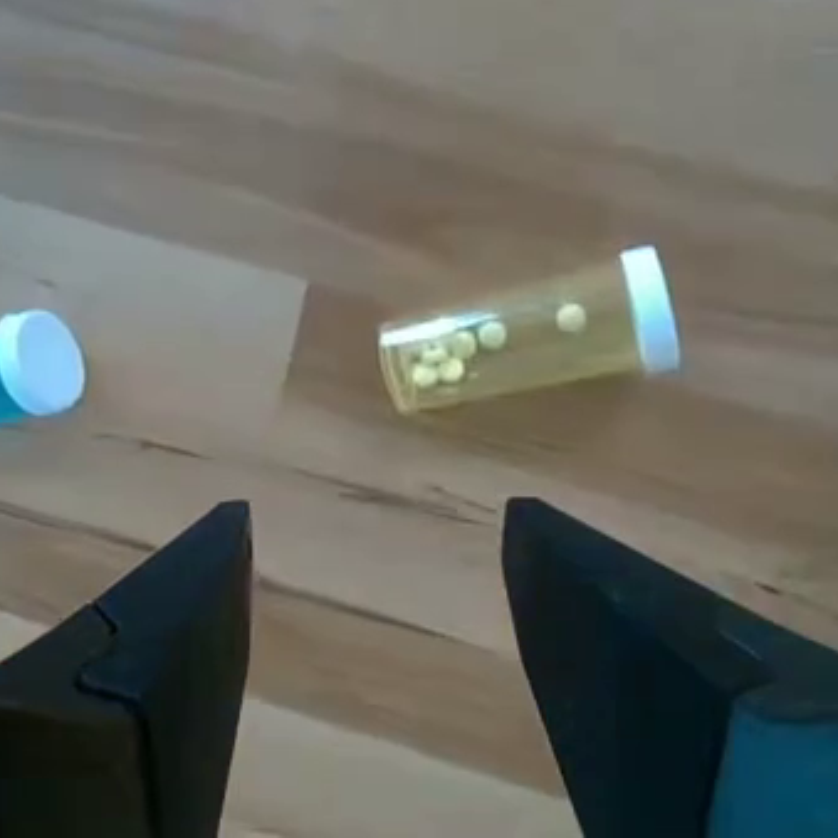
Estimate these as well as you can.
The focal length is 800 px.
width (the pale yellow bottle at (x=582, y=327))	0.025 m
the pale yellow bottle at (x=582, y=327) depth	0.192 m
the pale yellow bottle at (x=582, y=327) longest dimension	0.070 m
the blue bottle at (x=11, y=376) camera depth	0.198 m
